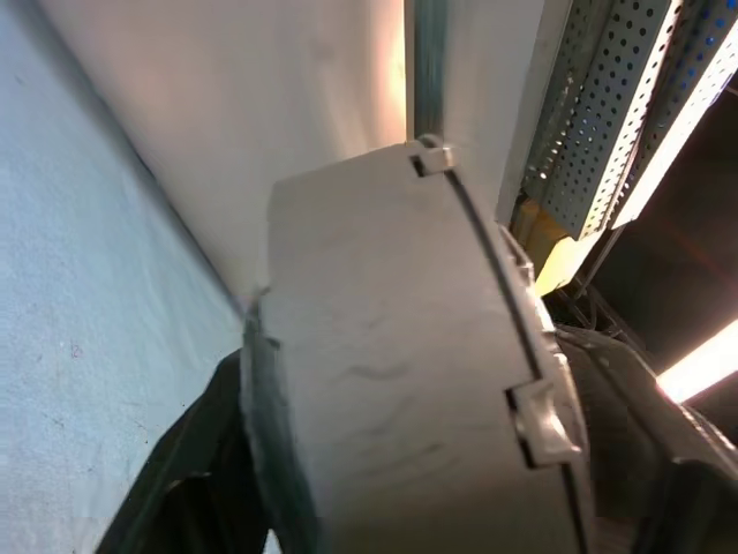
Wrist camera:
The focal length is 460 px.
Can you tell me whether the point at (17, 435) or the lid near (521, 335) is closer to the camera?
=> the lid near (521, 335)
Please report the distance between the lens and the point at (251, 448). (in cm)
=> 7.0 centimetres
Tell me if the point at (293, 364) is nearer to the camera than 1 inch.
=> no
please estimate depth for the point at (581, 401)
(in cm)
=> 6.9 centimetres
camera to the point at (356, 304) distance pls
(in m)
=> 0.067 metres
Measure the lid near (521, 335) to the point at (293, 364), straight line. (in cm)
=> 3.2 centimetres
